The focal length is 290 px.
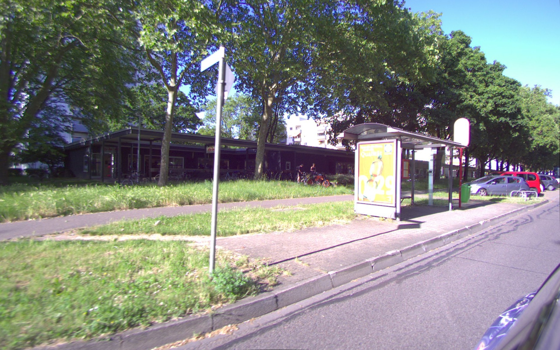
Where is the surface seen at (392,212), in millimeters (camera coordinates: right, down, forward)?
(3340, 1125, 8355)

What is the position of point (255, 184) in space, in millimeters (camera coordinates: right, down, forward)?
(-1130, 685, 15714)

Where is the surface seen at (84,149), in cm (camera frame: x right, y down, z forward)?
(-2003, -221, 3020)

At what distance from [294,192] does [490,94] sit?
24.0m

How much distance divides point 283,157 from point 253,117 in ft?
17.8

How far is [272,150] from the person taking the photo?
107ft

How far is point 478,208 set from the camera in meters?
11.3

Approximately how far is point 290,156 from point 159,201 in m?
23.1

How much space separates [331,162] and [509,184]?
851 inches

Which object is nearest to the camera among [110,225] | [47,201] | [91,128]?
[110,225]

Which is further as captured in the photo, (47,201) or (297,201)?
(297,201)

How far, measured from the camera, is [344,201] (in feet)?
38.2

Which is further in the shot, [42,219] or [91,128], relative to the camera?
[91,128]

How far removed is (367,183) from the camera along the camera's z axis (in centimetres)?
893

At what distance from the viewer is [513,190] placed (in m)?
17.3

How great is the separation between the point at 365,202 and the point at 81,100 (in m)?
32.9

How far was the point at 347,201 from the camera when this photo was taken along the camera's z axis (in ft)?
38.9

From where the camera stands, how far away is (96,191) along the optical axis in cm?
1038

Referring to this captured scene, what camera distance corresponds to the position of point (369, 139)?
9.68 meters

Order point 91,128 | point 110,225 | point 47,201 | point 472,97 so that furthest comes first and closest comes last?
point 91,128, point 472,97, point 47,201, point 110,225

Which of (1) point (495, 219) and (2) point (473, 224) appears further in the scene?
(1) point (495, 219)

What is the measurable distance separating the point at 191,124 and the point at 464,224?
178ft

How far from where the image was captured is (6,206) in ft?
24.0
